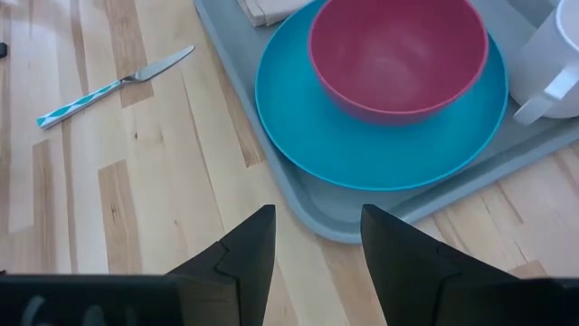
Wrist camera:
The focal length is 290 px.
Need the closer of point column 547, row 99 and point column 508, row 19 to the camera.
point column 547, row 99
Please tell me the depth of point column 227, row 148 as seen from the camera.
344 mm
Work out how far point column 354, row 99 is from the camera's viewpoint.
321 mm
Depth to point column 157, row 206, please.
333 mm
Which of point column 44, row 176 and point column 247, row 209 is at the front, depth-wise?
point column 247, row 209
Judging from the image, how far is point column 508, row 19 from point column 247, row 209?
378 mm
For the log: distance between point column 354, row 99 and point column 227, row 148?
154 mm
